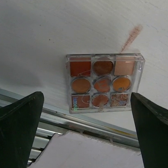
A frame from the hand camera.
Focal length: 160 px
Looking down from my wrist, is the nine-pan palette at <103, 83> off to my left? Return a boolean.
False
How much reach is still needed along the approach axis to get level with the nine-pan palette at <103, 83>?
Approx. 0.6 inches.
